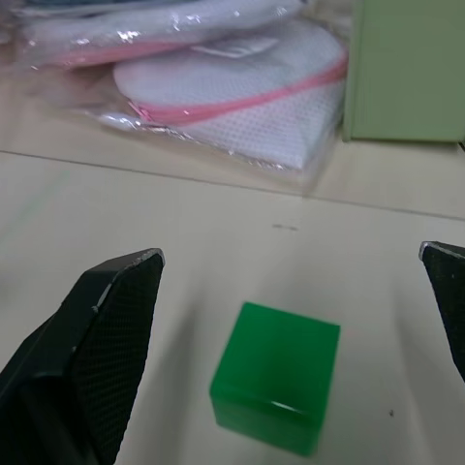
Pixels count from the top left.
Q1. What's the actual width across the dark green block at <275, 376>, in inches? Roughly is fine.
A1. Just about 1 inch.

